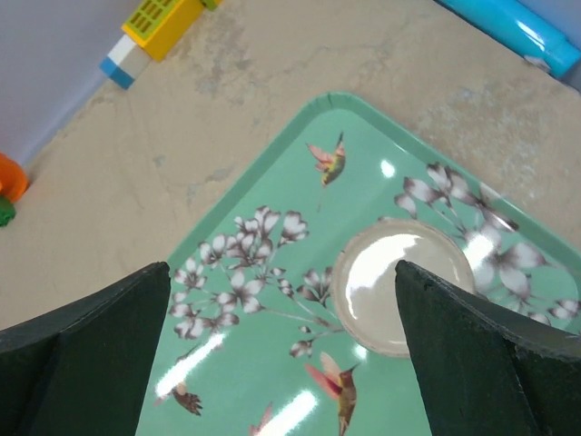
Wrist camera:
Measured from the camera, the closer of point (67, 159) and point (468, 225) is point (468, 225).
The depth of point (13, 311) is 510mm.
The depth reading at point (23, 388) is 66mm.
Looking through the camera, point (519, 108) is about 345mm away.
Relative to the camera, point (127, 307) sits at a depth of 106mm.
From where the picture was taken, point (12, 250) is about 541mm away.
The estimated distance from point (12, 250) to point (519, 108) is 638mm.
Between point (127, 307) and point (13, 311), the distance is 527mm.
